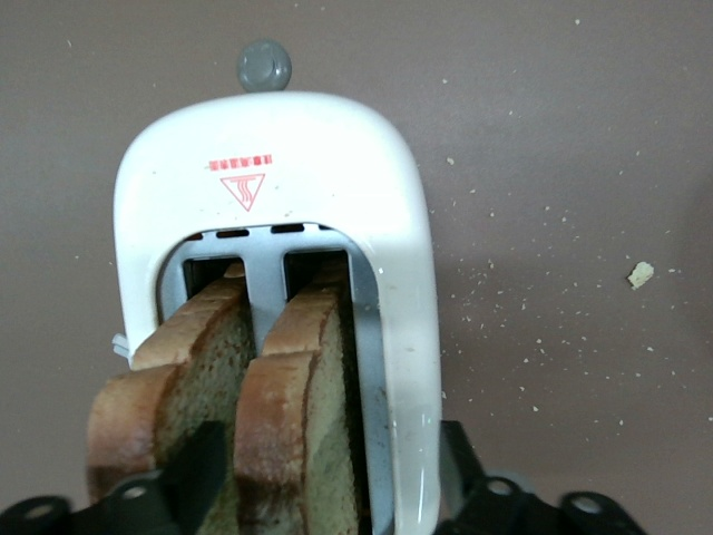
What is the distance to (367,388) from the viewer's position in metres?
0.171

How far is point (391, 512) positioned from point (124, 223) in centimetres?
15.8

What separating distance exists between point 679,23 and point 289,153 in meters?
0.292

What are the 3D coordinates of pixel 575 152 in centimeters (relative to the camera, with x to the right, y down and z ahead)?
(15.0, -8.4, 30.0)

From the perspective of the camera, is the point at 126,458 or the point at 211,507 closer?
the point at 126,458

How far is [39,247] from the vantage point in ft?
1.137

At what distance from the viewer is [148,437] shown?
0.115m

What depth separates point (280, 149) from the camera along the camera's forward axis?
0.156 metres

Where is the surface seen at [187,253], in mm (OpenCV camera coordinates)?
(-68, -7, 170)

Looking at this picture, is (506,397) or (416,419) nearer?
(416,419)

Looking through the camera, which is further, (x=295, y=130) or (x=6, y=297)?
(x=6, y=297)

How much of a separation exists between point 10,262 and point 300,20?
301mm

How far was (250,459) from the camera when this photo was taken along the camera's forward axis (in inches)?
4.78

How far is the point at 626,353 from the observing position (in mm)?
318

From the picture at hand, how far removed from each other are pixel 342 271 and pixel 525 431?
0.239 metres

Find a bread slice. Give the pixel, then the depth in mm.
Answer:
[295,412], 119 mm

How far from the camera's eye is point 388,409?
0.555ft

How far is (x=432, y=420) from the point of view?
17.3 centimetres
